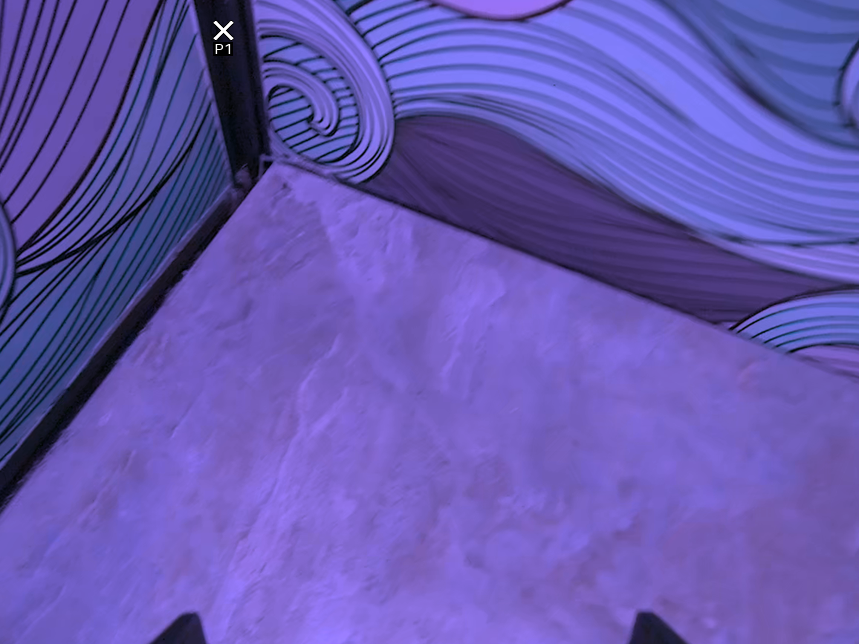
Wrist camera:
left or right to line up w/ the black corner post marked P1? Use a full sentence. To reach the black corner post marked P1, the hand has to go left.
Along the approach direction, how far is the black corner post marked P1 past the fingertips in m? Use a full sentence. Along where the gripper points, the separation between its tips and the black corner post marked P1 is 0.366 meters.
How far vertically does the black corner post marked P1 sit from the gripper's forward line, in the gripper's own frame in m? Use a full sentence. In end-effector coordinates, the vertical delta from the gripper's pointing axis to the black corner post marked P1 is 0.118 meters up.
